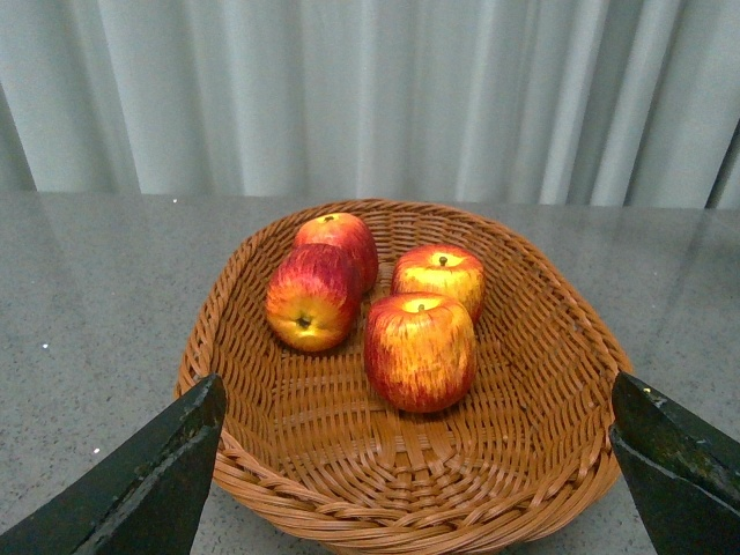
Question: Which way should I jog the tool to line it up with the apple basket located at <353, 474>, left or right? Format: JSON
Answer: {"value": "left"}

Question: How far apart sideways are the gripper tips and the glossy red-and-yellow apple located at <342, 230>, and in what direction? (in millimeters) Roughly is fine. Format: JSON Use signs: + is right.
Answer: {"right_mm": -30}

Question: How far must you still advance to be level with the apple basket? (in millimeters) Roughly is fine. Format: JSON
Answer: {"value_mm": 83}

